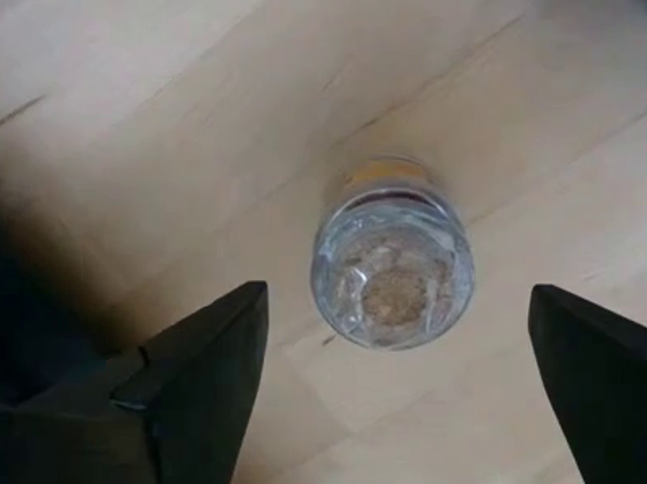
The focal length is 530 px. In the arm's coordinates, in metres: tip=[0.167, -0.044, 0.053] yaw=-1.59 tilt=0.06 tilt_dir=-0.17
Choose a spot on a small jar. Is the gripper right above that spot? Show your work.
Small jar: pixel (391, 274)
Spot straight below the gripper: (393, 284)
Error right in the picture ≈ 0.000 m
Error up in the picture ≈ 0.002 m
Picture right, in the arm's axes = (cos(yaw), sin(yaw)) = (cos(-1.59), sin(-1.59)) = (-0.019, -1.000)
Picture up, in the arm's axes = (-sin(yaw), cos(yaw)) = (1.000, -0.019)
Move = error right × picture right + error up × picture up = 0.000 × (-0.019, -1.000) + 0.002 × (1.000, -0.019) = (0.002, 0.000) m
Goal = tip + move = (0.167, -0.044) + (0.002, 0.000) = (0.169, -0.044) m
Distance to move = √(0.002² + 0.000²) = 0.002 m
Lined up (within 0.02 m)? 0.002 < 0.02, so yes
